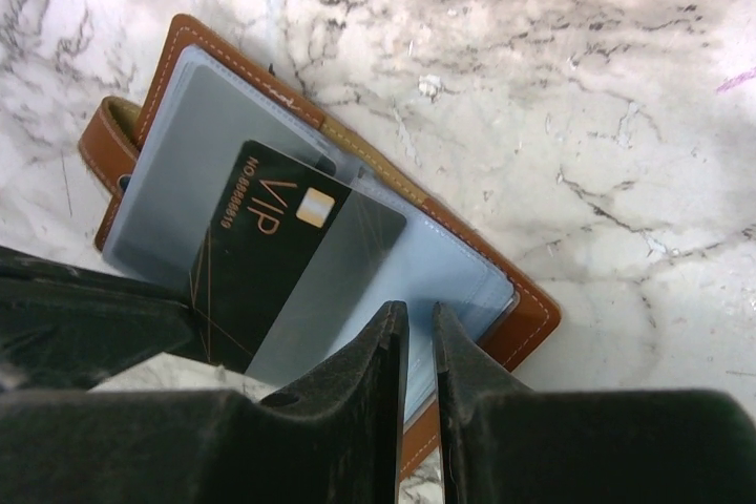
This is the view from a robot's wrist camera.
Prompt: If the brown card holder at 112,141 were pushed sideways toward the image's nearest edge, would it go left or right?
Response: left

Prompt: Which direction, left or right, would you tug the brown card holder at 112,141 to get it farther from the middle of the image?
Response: left

